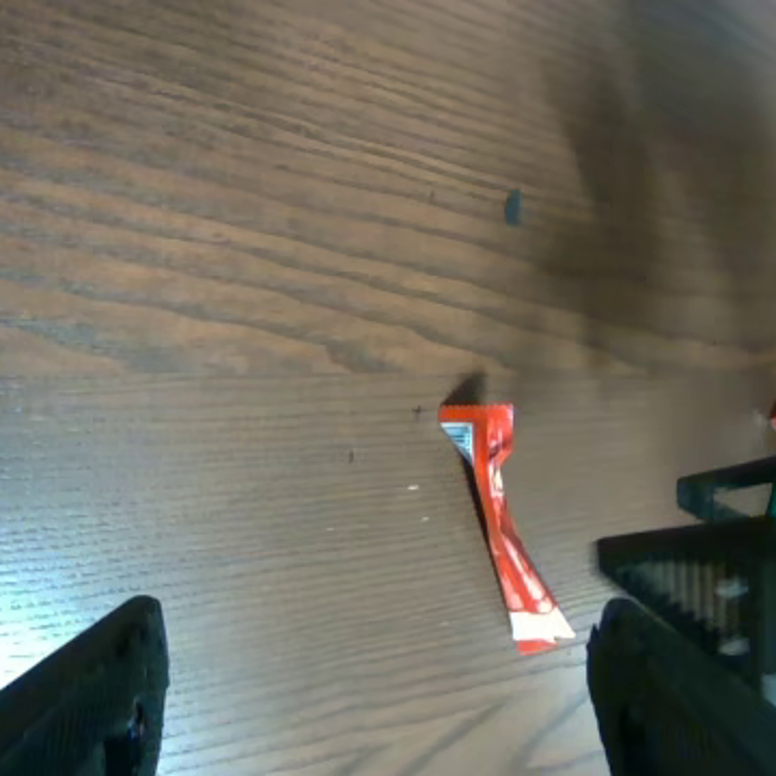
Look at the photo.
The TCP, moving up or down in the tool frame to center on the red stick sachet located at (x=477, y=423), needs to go 3.4in down.
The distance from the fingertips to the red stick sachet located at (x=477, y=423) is 9.3in.
